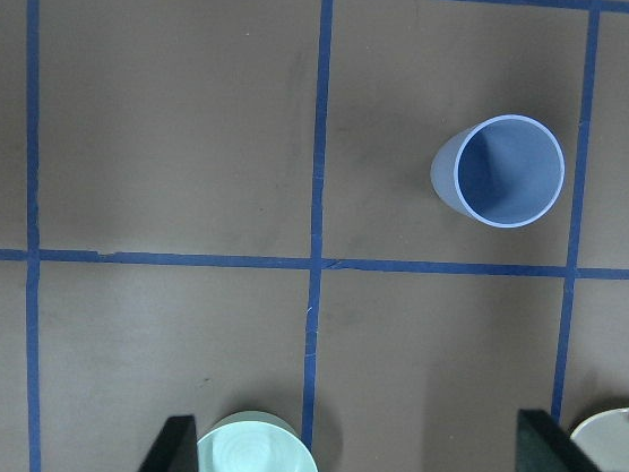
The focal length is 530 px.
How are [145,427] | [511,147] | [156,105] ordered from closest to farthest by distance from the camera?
[511,147] → [156,105] → [145,427]

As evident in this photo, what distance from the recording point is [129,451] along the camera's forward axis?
48.0 cm

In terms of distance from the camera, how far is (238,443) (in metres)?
0.483

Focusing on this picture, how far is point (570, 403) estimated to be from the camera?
50.1 cm

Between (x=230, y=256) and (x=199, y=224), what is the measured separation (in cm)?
3.8

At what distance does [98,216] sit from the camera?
453 millimetres

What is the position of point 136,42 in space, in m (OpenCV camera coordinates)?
(-0.148, -0.161, 0.437)

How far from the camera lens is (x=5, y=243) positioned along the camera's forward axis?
0.451 meters

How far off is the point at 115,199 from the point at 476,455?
407mm

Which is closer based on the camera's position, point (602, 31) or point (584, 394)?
point (602, 31)

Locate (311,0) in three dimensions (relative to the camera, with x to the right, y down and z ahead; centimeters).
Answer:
(-0.2, -19.8, 44.1)

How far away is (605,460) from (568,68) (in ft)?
1.215

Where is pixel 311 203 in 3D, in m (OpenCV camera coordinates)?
(-0.003, -0.029, 0.463)

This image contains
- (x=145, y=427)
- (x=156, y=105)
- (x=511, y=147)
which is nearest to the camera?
(x=511, y=147)

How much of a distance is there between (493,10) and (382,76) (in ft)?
0.363

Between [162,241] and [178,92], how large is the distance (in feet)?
0.421

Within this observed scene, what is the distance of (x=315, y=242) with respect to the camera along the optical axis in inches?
18.39

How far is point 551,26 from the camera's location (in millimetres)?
456

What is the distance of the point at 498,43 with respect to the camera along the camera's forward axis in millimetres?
455

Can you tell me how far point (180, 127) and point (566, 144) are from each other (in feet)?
1.116

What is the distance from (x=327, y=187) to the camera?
0.462m

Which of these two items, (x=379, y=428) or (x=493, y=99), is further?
(x=379, y=428)

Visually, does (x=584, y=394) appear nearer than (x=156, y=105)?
No
